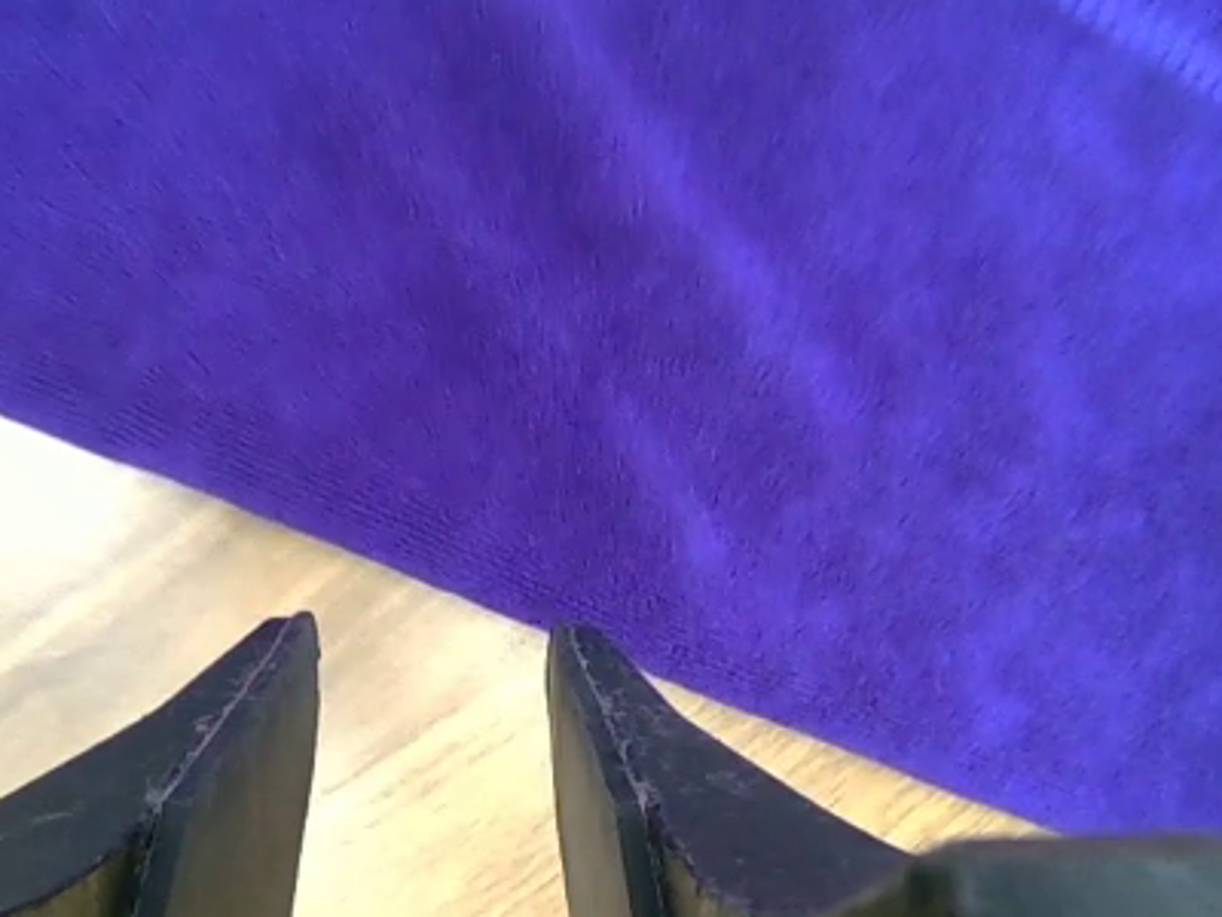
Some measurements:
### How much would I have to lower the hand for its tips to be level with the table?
~6.0 cm.

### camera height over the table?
~19.9 cm.

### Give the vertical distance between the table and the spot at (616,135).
~0.0 cm.

